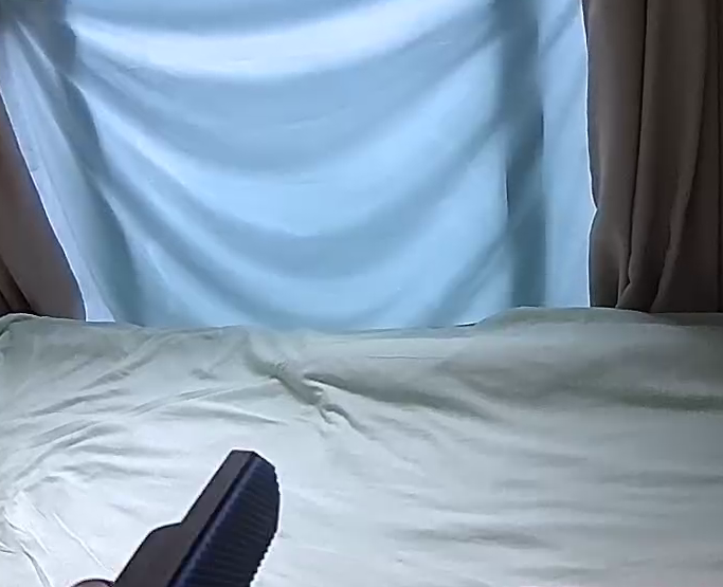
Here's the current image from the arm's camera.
(1) Say the depth of the pale green bed sheet located at column 398, row 475. Give it in millimetres. Leave out the unit.
Solution: 779
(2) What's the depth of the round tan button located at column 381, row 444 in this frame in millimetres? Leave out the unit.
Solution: No round tan button in view
